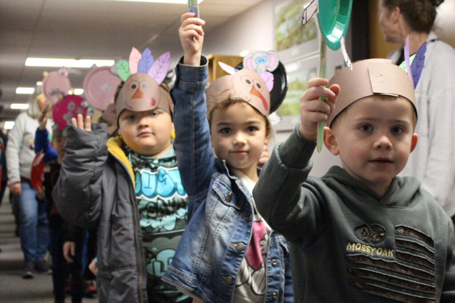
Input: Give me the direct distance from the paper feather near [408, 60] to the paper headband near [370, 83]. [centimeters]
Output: 14cm.
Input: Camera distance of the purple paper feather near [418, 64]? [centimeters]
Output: 160cm.
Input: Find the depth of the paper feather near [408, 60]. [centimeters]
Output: 159cm.
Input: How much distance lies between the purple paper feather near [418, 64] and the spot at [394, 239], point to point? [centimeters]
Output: 37cm.
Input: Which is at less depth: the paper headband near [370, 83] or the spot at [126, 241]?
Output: The paper headband near [370, 83].
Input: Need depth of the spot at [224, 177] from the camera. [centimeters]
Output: 178cm.
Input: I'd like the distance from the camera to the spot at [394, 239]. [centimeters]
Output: 148cm.
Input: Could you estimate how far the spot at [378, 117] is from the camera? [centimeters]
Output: 148cm.
